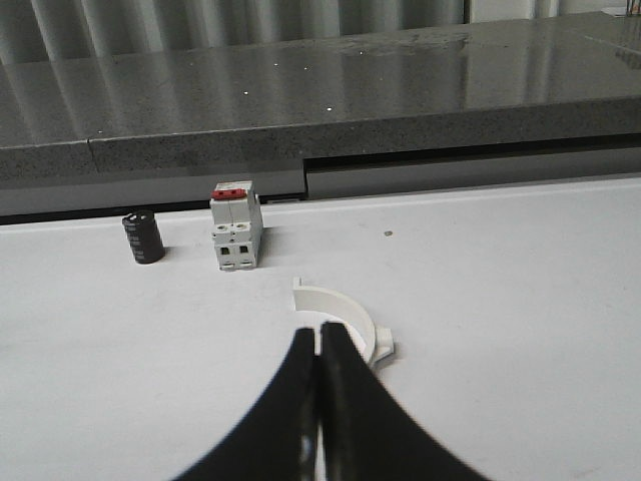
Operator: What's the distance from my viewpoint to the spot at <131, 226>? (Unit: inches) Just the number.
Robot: 18.7
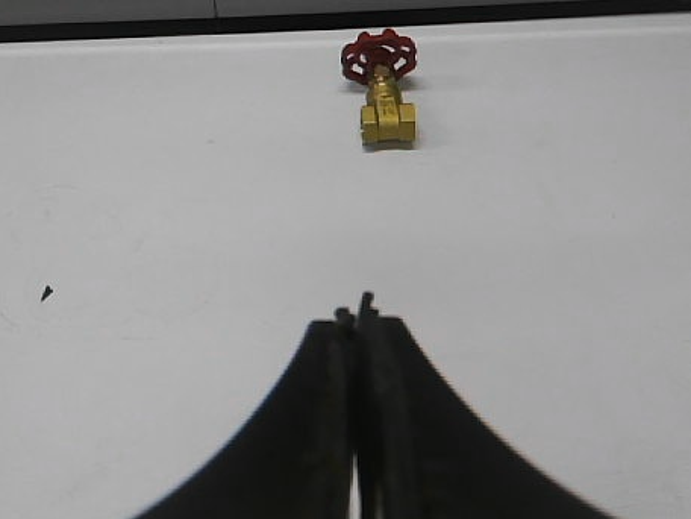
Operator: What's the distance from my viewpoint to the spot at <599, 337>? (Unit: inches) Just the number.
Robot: 15.2
